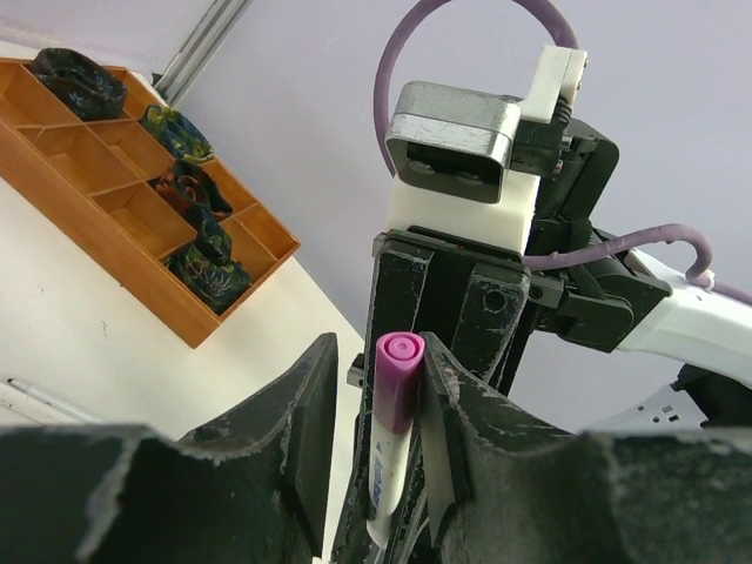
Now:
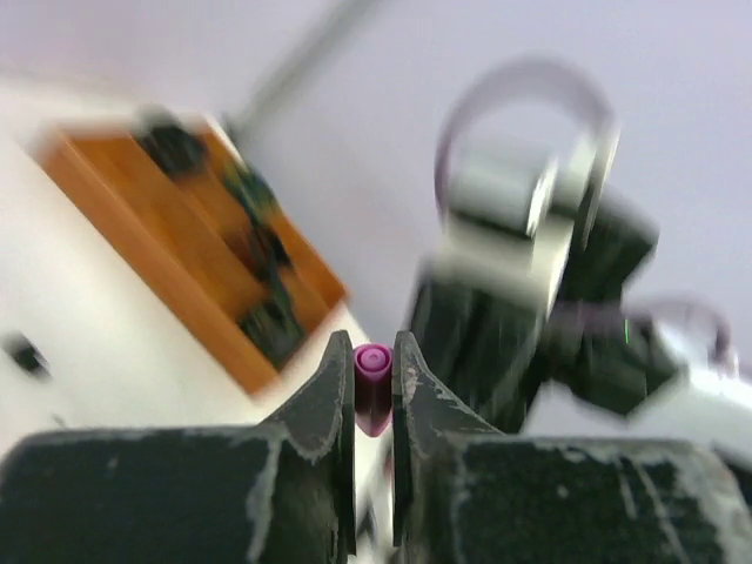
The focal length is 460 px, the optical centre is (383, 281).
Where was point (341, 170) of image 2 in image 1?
[282, 119]
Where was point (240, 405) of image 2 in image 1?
[182, 355]
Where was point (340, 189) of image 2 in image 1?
[282, 139]
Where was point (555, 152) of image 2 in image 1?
[502, 77]
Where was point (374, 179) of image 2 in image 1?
[317, 124]
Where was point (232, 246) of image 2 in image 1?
[156, 187]
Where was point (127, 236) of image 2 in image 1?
[27, 174]
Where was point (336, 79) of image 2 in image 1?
[267, 19]
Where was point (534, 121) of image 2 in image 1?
[478, 47]
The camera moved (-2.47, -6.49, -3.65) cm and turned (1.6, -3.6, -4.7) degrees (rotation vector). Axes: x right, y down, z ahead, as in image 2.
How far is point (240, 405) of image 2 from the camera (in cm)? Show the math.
Same point in image 1: (182, 355)
Lens distortion: small
Without the rotation = (182, 355) rotated by (-1.6, 3.6, 4.7) degrees = (209, 351)
Disparity in y = 351 − 405 = -54 px
Pixels from centre = 351 − 281 = 70 px
Depth = (focal length × move down − pixels from centre × move ahead) / disparity = (460 × (-6.49) − 70 × (-3.65)) / (-54) = (-2985.4 − (-255.5)) / (-54) = -2729.9 / (-54) = 50.6 cm
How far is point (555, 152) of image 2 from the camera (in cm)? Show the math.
Same point in image 1: (502, 77)
Lens distortion: small
Without the rotation = (502, 77) rotated by (-1.6, 3.6, 4.7) degrees = (548, 100)
Disparity in y = 100 − 152 = -52 px
Pixels from centre = 100 − 281 = -181 px
Depth = (focal length × move down − pixels from centre × move ahead) / disparity = (460 × (-6.49) − (-181) × (-3.65)) / (-52) = (-2985.4 − 660.65) / (-52) = -3646.05 / (-52) = 70.1 cm
